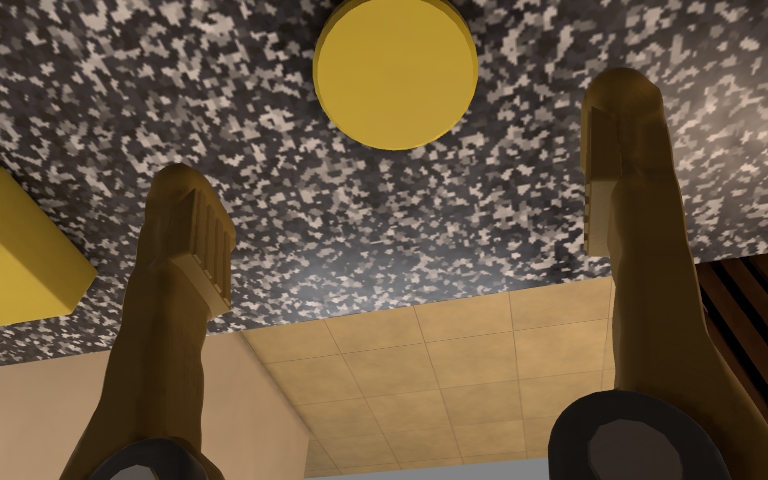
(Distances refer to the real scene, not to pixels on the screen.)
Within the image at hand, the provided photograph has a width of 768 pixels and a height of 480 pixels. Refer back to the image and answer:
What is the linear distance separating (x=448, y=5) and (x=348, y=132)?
5.8 cm

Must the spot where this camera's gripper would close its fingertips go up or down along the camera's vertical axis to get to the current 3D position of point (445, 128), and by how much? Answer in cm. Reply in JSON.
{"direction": "up", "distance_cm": 2.1}

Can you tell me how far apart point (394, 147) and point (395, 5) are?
0.053 m

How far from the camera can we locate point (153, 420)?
0.255 ft

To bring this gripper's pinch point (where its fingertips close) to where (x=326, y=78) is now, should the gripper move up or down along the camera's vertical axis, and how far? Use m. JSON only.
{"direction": "up", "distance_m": 0.037}

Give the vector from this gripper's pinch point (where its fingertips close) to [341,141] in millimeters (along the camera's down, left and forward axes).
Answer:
(-20, 19, 66)

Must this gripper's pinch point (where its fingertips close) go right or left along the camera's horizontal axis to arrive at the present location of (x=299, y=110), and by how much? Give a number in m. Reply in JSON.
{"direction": "left", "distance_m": 0.035}

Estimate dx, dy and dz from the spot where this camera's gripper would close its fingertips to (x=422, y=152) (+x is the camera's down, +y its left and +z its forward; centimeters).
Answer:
(-1.6, -1.5, 6.9)

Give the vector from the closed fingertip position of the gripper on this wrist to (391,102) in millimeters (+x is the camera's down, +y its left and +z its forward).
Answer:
(-30, -1, 44)

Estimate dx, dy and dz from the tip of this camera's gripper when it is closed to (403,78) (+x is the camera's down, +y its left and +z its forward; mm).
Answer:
(-36, -6, 37)

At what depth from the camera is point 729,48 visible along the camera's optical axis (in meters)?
0.172

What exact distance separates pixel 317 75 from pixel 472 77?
0.056 metres

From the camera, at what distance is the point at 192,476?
0.213 ft

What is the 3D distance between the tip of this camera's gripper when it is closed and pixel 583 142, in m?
0.051

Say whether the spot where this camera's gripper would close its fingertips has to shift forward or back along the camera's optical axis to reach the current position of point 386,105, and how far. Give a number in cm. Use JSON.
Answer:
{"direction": "forward", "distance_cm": 4.4}

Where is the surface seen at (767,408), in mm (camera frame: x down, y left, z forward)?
(177, -403, 501)

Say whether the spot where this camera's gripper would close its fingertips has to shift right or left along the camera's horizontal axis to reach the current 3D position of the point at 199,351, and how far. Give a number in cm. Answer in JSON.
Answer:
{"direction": "left", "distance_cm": 4.2}

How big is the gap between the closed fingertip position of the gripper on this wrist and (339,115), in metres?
0.057

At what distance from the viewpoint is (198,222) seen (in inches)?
4.65

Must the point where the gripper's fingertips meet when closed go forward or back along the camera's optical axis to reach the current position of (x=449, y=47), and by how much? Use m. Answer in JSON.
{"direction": "forward", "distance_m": 0.030}
